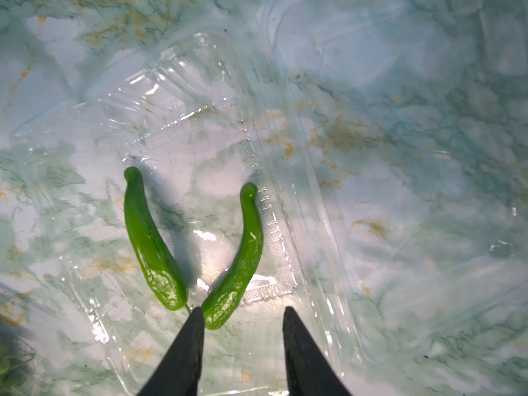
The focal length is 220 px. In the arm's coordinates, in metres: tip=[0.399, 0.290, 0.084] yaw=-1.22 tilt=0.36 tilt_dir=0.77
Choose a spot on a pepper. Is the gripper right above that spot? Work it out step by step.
Pepper: at (241, 254)
Going straight down, the gripper lands at: (249, 260)
Error right in the picture ≈ -0.006 m
Error up in the picture ≈ 0.003 m
Picture right, in the arm's axes = (cos(yaw), sin(yaw)) = (cos(-1.22), sin(-1.22)) = (0.344, -0.939)
Picture up, in the arm's axes = (-sin(yaw), cos(yaw)) = (0.939, 0.344)
Move = error right × picture right + error up × picture up = -0.006 × (0.344, -0.939) + 0.003 × (0.939, 0.344) = (0.001, 0.007) m
New position = tip + move = (0.399, 0.290) + (0.001, 0.007) = (0.400, 0.297) m
Distance to move = √(0.001² + 0.007²) = 0.007 m
Lined up (within 0.02 m)? 0.007 < 0.02, so yes
